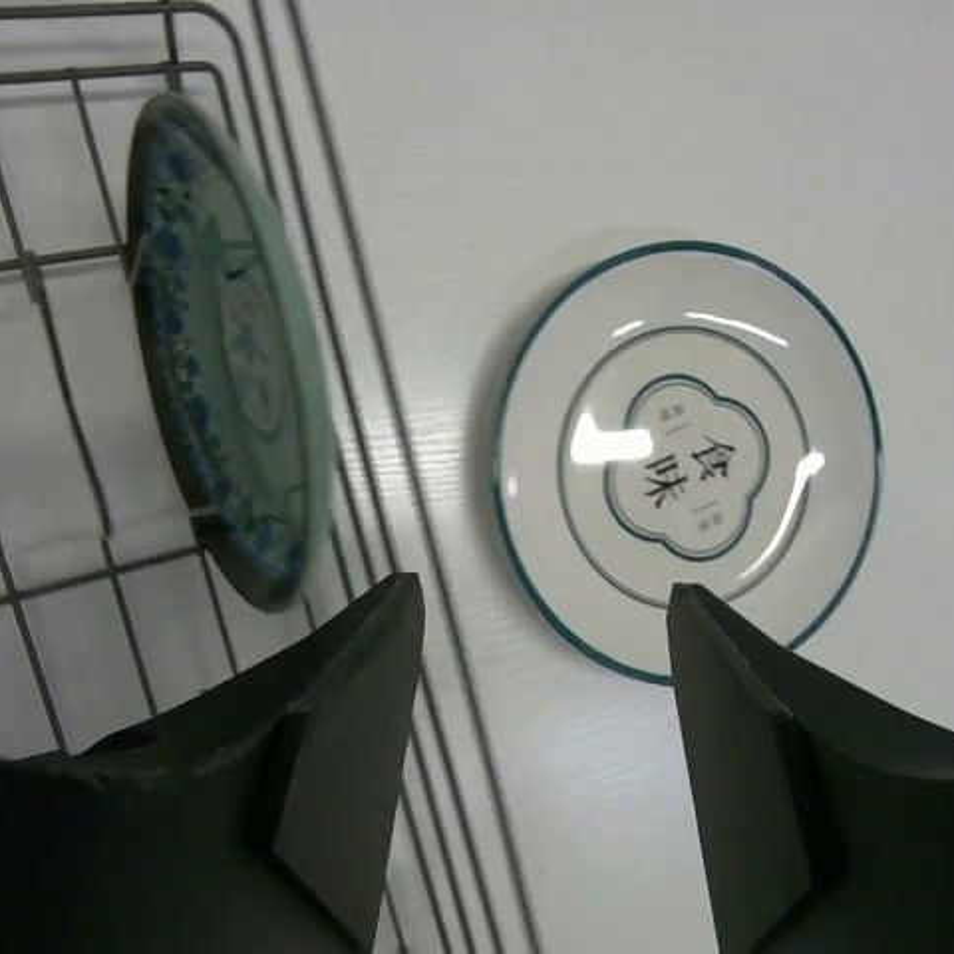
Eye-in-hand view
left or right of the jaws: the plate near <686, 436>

Right

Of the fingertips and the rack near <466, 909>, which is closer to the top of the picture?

The fingertips

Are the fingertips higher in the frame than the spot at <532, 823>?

Yes

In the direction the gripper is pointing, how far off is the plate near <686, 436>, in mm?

177 mm

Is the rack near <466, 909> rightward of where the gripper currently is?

No

